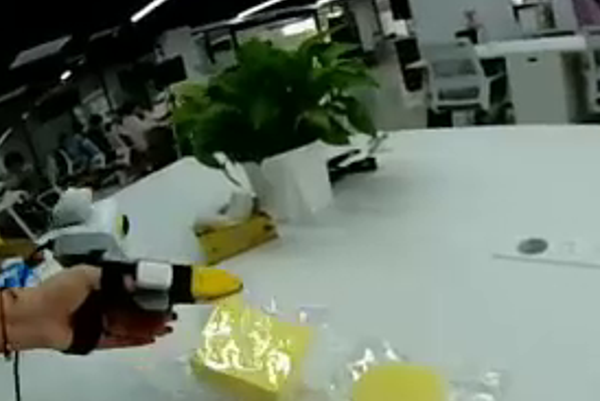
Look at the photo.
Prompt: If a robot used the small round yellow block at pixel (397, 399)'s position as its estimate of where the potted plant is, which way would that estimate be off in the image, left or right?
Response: right

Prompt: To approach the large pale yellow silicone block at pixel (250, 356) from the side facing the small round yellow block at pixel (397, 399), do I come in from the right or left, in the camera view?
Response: right

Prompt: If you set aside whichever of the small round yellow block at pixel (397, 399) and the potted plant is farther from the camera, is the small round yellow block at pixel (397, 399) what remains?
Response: yes

